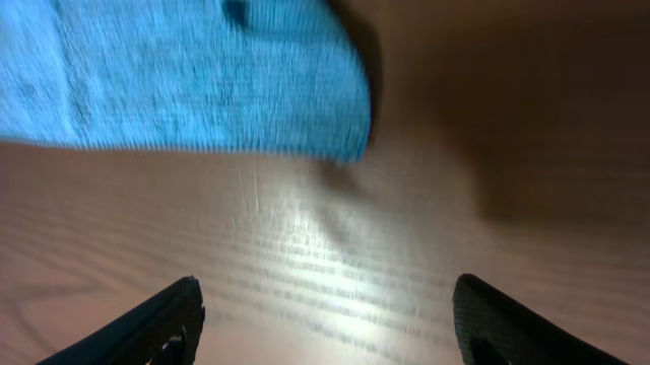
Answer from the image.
Is the cloth at <195, 75> beyond where the jaws end up after a 20 cm advance along their pointing direction?
a. No
b. Yes
Answer: a.
Exercise: find the lateral displacement from the fingertips to the cloth at <195, 75>.
a. 5.2 cm left
b. 5.2 cm right
Answer: a.
In this wrist-cam shot, should you move up or down to point straight at the cloth at <195, 75>?
a. down
b. up
Answer: b.
